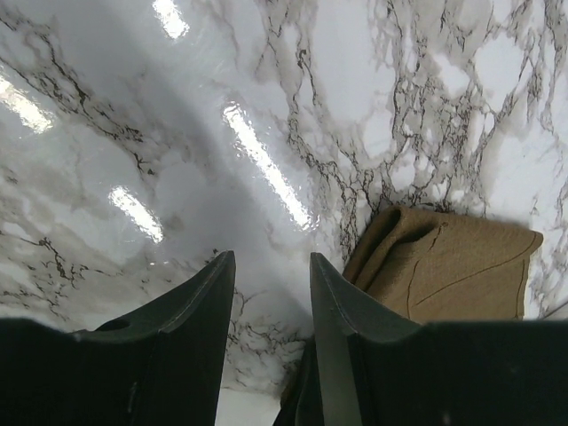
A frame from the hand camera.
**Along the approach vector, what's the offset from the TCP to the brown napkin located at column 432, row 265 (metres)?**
0.081 m.

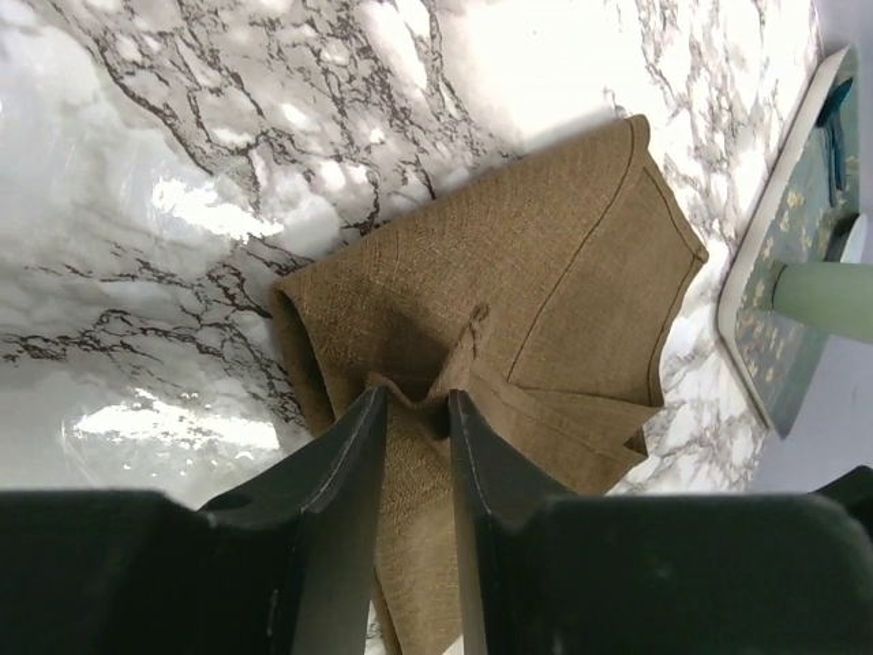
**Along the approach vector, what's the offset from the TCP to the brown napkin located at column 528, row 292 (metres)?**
0.096 m.

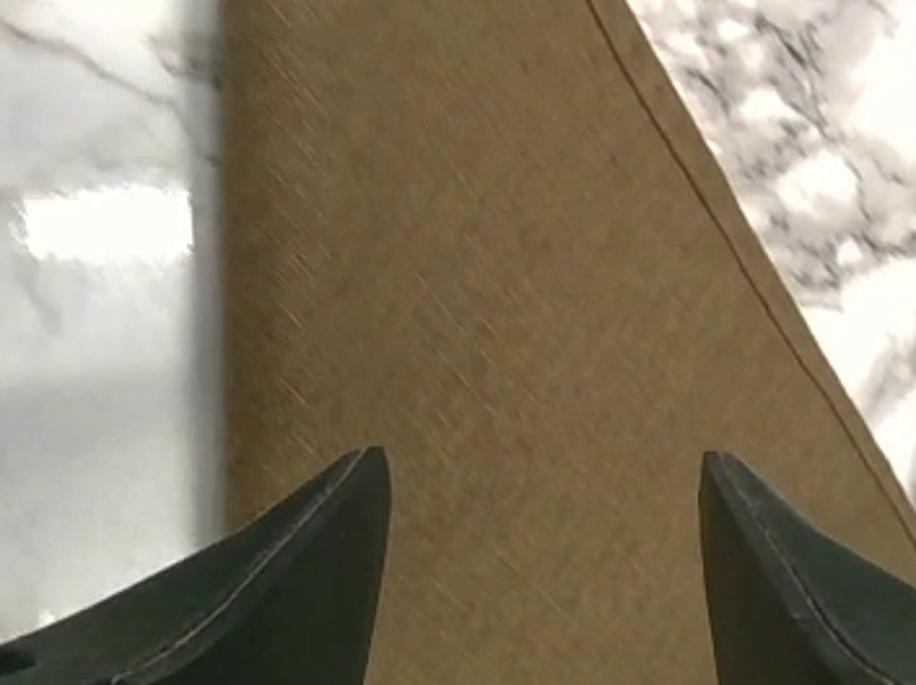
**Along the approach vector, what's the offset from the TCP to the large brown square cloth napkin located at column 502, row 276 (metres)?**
0.087 m.

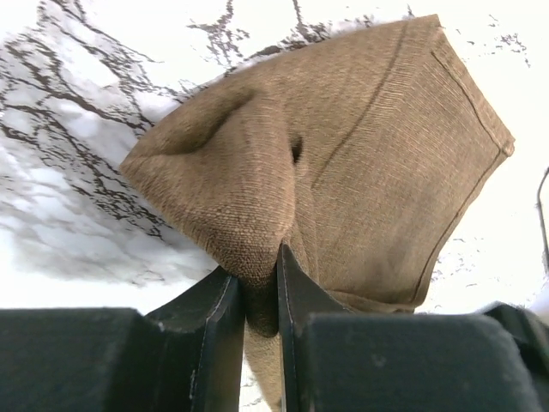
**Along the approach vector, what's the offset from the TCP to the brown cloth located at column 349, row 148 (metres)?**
0.049 m.

